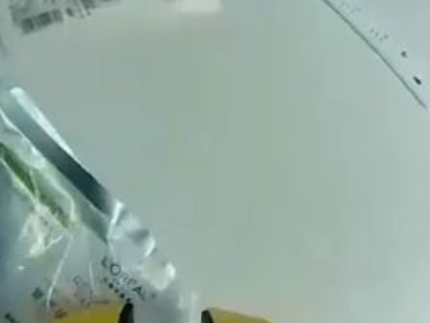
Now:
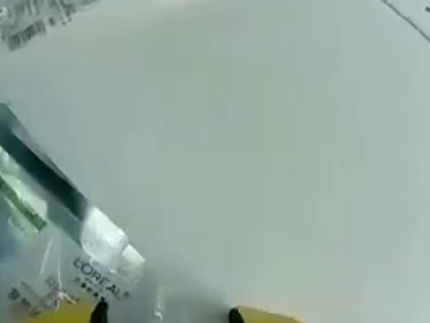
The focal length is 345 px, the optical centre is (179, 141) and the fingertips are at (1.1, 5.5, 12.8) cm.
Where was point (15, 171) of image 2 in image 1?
[38, 160]
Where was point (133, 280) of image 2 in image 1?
[161, 282]
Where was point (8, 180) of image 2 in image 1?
[30, 171]
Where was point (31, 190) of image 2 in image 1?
[55, 183]
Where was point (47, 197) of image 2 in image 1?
[72, 191]
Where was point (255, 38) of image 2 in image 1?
[259, 59]
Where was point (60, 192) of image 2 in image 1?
[85, 187]
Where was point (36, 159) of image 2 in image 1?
[60, 151]
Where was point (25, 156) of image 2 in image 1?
[48, 147]
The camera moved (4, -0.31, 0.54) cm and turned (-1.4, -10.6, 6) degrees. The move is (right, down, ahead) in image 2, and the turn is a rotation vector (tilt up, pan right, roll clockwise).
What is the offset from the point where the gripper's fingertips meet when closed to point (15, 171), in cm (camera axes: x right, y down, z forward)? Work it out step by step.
In image 1: (38, 160)
Lens distortion: large, but it mostly cancels out here
Without the rotation = (38, 160) rotated by (1.4, 10.6, -6) degrees = (110, 161)
Shift in x = 110 − 15 = 95 px
Pixels from centre = 110 − 179 = -69 px
Depth = (focal length × move right − pixels from centre × move ahead) ÷ shift = (345 × 4 − (-69) × 0.54) ÷ 95 = (1380 − (-37.26)) ÷ 95 = 1417.26 ÷ 95 = 14.9 cm
Right of the camera ≈ -7.7 cm
Down from the camera ≈ 1.4 cm
Offset = (right, down, depth) − fingertips = (-7.7, 1.4, 14.9) − (1.1, 5.5, 12.8) = (-8.8, -4.1, 2.1) cm
Would closing now pinch that exact spot? no
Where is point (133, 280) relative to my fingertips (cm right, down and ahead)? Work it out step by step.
In image 1: (161, 282)
Lens distortion: large, but it mostly cancels out here
Without the rotation = (161, 282) rotated by (1.4, 10.6, -6) degrees = (239, 272)
Shift in x = 239 − 133 = 106 px
Pixels from centre = 239 − 179 = 60 px
Depth = (focal length × move right − pixels from centre × move ahead) ÷ shift = (345 × 4 − 60 × 0.54) ÷ 106 = (1380 − 32.4) ÷ 106 = 1347.6 ÷ 106 = 12.7 cm
Right of the camera ≈ -1.8 cm
Down from the camera ≈ 5.5 cm
Offset = (right, down, depth) − fingertips = (-1.8, 5.5, 12.7) − (1.1, 5.5, 12.8) = (-2.9, 0.0, -0.1) cm
Would closing now pinch that exact spot? maybe
